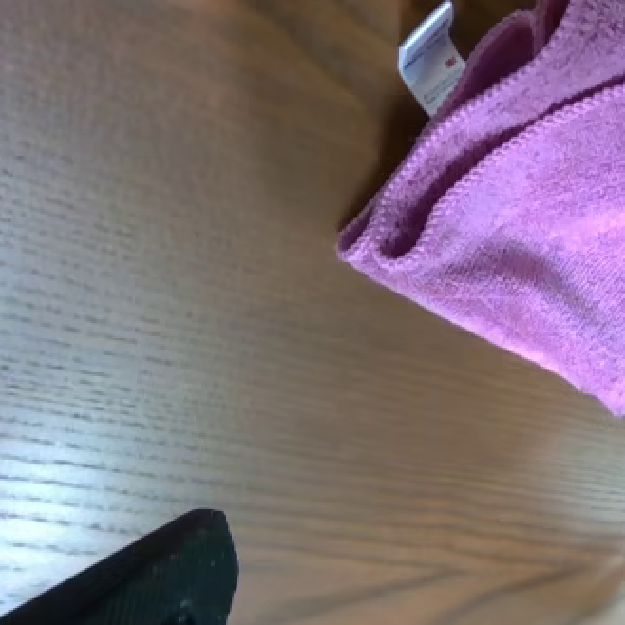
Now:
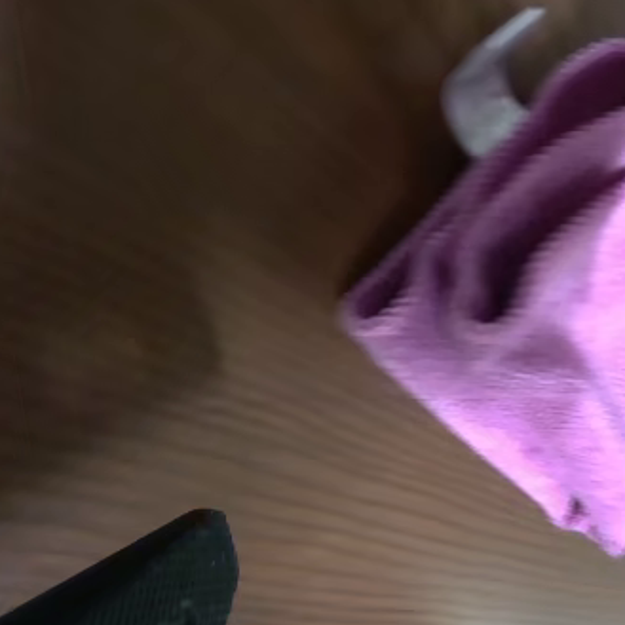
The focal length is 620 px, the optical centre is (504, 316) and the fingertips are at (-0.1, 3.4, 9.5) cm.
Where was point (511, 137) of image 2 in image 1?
[440, 106]
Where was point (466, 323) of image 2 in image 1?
[382, 259]
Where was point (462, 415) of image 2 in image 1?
[444, 309]
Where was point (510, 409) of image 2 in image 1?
[471, 306]
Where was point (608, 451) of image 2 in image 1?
[567, 336]
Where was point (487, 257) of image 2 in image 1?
[401, 210]
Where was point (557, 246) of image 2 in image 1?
[456, 197]
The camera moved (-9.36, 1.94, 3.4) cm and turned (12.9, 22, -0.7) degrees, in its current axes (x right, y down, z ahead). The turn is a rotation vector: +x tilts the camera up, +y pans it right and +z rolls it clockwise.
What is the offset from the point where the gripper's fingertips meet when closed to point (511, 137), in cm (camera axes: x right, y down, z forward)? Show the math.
Match in image 1: (440, 106)
Lens distortion: small
Without the rotation = (440, 106) rotated by (-12.9, -22, 0.7) degrees = (188, 237)
Disparity in x = 188 - 511 = -323 px
Pixels from centre = 188 - 504 = -316 px
Depth = (focal length * move right - pixels from centre * move ahead) / disparity = (620 * (-9.36) - (-316) * 3.4) / (-323) = (-5803.2 - (-1074.4)) / (-323) = -4728.8 / (-323) = 14.6 cm
Right of the camera = (x - centre x) * depth / focal length = (511 - 504) * 14.6 / 620 = 0.2 cm
Down from the camera = (y - centre y) * depth / focal length = (137 - 316) * 14.6 / 620 = -4.2 cm
Offset = (right, down, depth) - fingertips = (0.2, -4.2, 14.6) - (-0.1, 3.4, 9.5) = (0.3, -7.6, 5.1) cm
Between the fingers? no
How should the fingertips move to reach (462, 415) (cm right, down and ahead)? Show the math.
Match in image 1: (444, 309)
Lens distortion: small
Without the rotation = (444, 309) rotated by (-12.9, -22, 0.7) degrees = (174, 458)
Disparity in x = 174 - 462 = -288 px
Pixels from centre = 174 - 504 = -330 px
Depth = (focal length * move right - pixels from centre * move ahead) / disparity = (620 * (-9.36) - (-330) * 3.4) / (-288) = (-5803.2 - (-1122)) / (-288) = -4681.2 / (-288) = 16.3 cm
Right of the camera = (x - centre x) * depth / focal length = (462 - 504) * 16.3 / 620 = -1.1 cm
Down from the camera = (y - centre y) * depth / focal length = (415 - 316) * 16.3 / 620 = 2.6 cm
Offset = (right, down, depth) - fingertips = (-1.1, 2.6, 16.3) - (-0.1, 3.4, 9.5) = (-1.0, -0.8, 6.8) cm
Between the fingers? no
